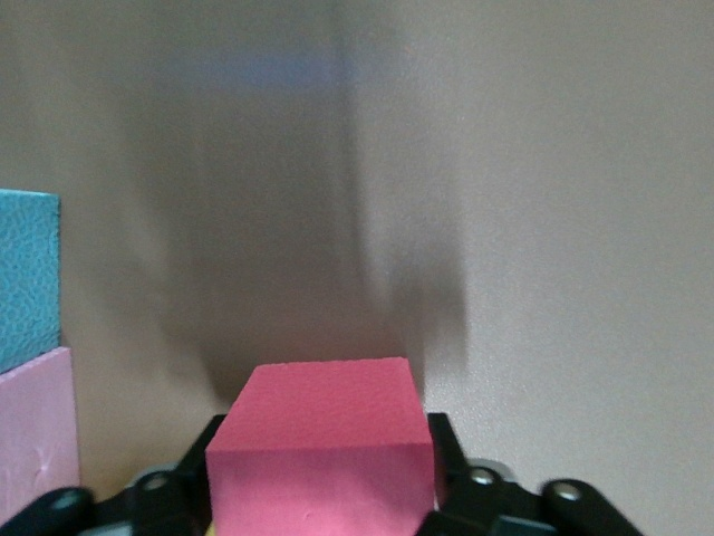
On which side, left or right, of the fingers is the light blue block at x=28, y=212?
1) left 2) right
1
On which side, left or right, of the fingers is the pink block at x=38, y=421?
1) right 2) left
2
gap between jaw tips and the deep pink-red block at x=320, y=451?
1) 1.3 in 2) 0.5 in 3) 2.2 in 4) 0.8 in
3
